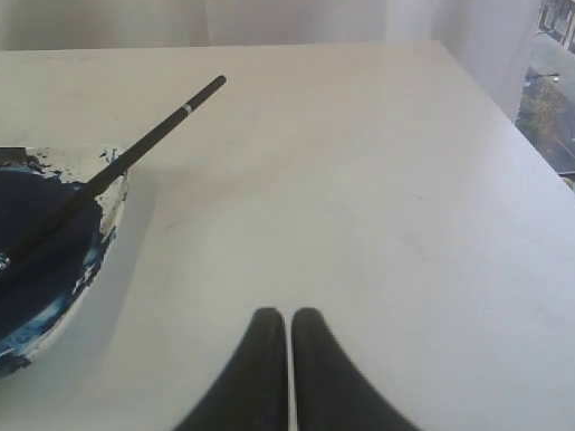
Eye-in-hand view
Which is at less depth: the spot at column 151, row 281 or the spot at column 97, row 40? the spot at column 151, row 281
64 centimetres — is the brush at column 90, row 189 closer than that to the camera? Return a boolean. true
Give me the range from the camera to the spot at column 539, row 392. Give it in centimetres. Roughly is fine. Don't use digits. twenty-nine centimetres
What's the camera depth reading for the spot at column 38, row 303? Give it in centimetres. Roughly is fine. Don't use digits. thirty-two centimetres
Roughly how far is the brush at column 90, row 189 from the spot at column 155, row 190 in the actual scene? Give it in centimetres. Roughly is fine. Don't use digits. seven centimetres
